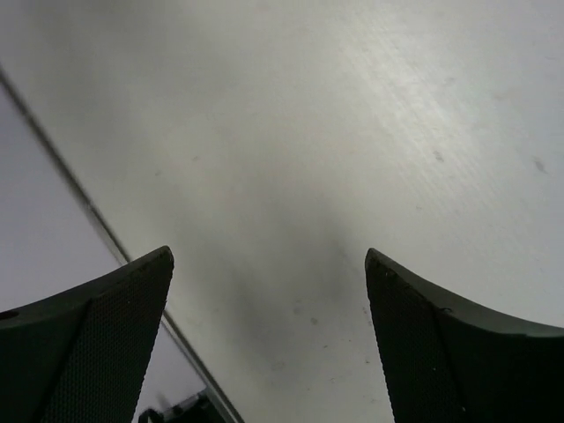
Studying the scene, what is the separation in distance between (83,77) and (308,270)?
24.1 cm

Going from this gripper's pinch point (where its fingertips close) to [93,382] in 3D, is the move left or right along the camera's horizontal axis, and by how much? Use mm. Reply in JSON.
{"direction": "left", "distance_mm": 42}

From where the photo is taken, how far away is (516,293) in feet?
0.773

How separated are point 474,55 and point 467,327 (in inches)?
8.44

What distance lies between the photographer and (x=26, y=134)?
0.975 ft

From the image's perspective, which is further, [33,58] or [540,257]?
[33,58]

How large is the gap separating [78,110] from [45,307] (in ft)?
0.844

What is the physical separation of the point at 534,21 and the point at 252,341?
0.296m

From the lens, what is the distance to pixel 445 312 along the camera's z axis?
81 mm

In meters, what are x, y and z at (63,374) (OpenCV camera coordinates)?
(-0.049, 0.035, 0.076)

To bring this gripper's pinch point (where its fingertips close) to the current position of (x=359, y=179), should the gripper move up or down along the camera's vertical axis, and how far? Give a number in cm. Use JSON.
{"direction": "up", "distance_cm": 4.3}

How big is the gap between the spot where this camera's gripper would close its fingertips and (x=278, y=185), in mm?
117

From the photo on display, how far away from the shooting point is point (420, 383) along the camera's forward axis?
8.9 centimetres

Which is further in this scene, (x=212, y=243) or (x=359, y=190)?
(x=212, y=243)

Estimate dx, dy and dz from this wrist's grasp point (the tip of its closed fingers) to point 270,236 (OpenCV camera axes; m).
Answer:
(-0.003, -0.001, 0.118)

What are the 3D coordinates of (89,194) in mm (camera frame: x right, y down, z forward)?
(-166, -19, 296)

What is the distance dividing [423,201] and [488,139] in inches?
2.23

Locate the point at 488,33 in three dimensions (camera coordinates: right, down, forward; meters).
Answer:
(0.130, -0.116, 0.216)

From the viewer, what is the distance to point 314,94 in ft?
0.800

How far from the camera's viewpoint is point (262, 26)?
0.244 metres

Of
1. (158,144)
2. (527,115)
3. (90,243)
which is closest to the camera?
(527,115)

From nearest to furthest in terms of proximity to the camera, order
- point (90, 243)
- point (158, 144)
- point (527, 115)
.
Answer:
point (527, 115) < point (158, 144) < point (90, 243)

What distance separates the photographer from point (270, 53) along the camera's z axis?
246 mm

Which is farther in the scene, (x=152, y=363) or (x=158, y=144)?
(x=152, y=363)

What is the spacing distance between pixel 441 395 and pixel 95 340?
85 millimetres

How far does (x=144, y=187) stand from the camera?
0.283m

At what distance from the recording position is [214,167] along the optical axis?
0.880 feet
